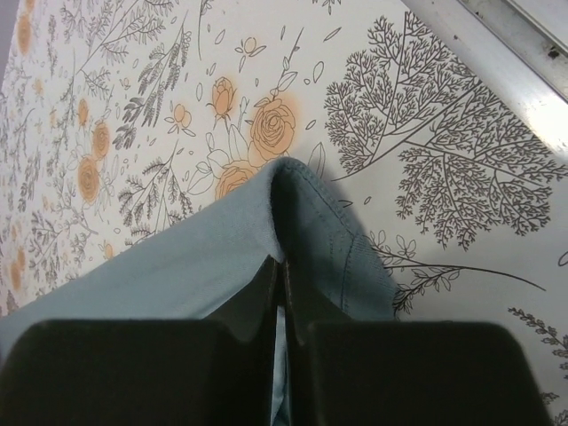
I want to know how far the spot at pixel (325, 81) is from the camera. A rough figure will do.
The spot at pixel (325, 81) is at a depth of 0.14 m.

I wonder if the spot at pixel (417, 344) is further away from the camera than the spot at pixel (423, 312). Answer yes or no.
no

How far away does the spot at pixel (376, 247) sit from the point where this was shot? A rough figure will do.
Judging by eye, the spot at pixel (376, 247) is 0.14 m from the camera.

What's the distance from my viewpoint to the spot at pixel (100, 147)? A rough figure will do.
The distance between the lens and the spot at pixel (100, 147) is 0.27 m.

